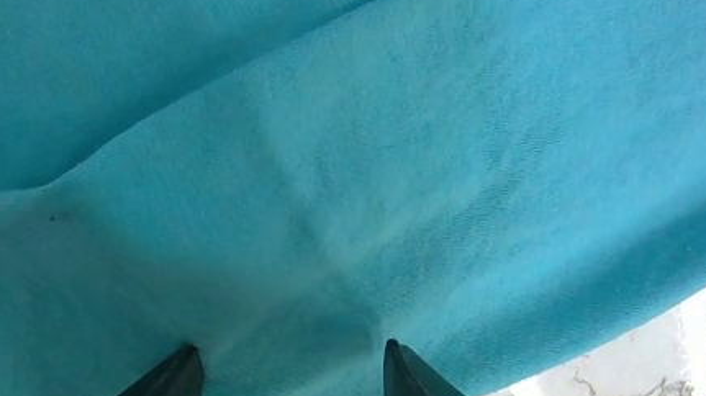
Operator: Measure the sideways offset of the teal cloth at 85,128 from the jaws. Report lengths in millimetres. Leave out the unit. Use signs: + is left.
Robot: 37
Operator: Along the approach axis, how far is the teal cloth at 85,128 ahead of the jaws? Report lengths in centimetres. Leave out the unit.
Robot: 1.7
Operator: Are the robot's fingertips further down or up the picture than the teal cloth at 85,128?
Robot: down
